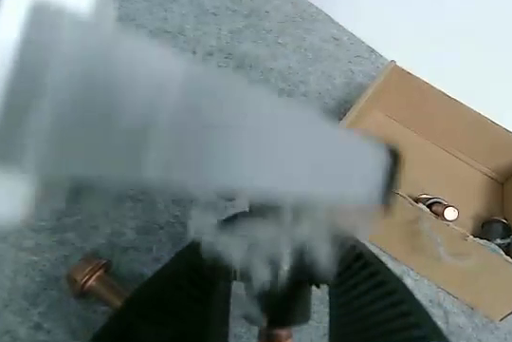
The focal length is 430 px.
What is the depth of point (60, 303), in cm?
18.7
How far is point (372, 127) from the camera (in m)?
0.37
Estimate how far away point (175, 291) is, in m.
0.09
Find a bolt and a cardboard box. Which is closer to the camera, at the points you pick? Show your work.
Bolt: at (87, 276), depth: about 18.9 cm
Cardboard box: at (460, 158), depth: about 38.5 cm
Comparison: 18.9 < 38.5
Closer: bolt
